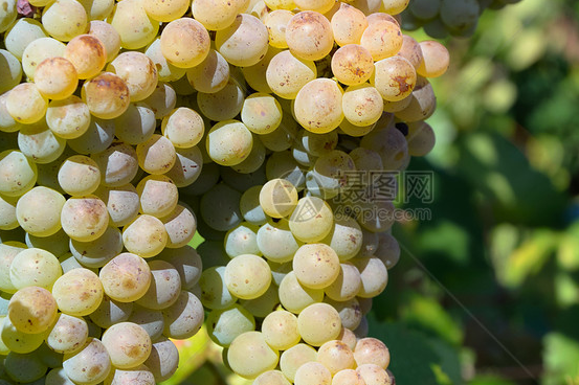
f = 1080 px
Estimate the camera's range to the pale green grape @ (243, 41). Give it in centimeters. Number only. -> 28.1
